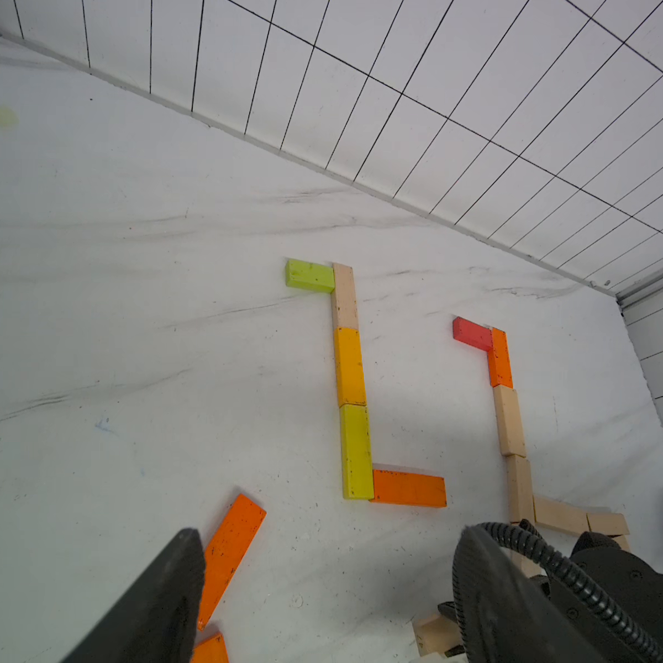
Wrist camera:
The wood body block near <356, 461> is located 29.6 centimetres from the end effector's fingertips.
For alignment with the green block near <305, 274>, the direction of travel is left.
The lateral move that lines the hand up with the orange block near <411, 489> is 9.5 centimetres to the right.
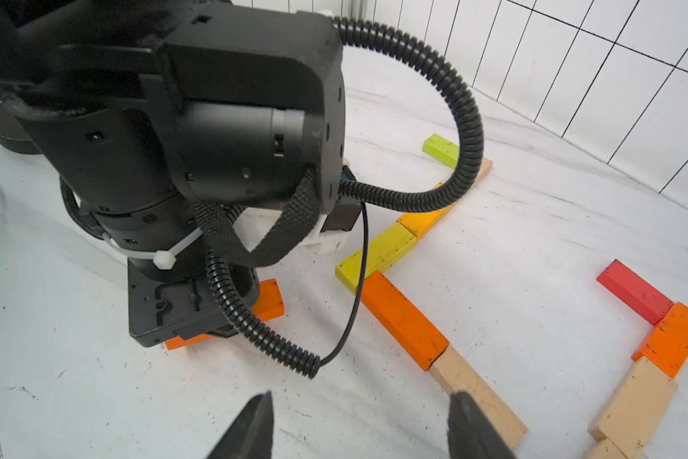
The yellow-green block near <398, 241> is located 28.5 centimetres from the end effector's fingertips.
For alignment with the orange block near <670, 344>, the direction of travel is right.
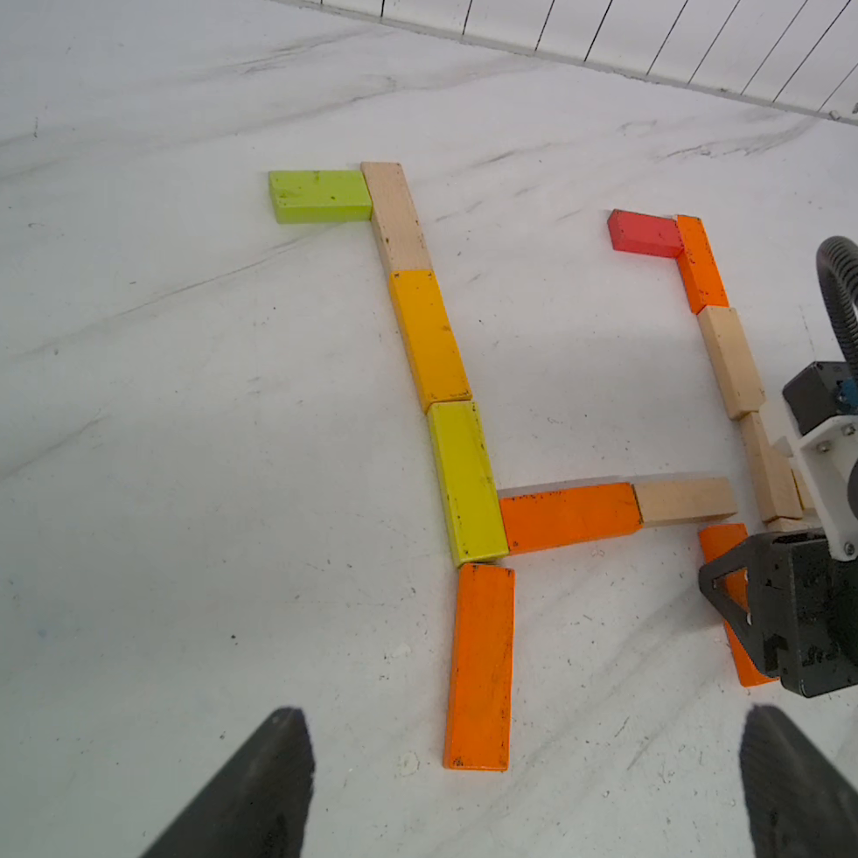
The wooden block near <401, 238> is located 33.6 centimetres from the end effector's fingertips.
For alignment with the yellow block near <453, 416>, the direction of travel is left.
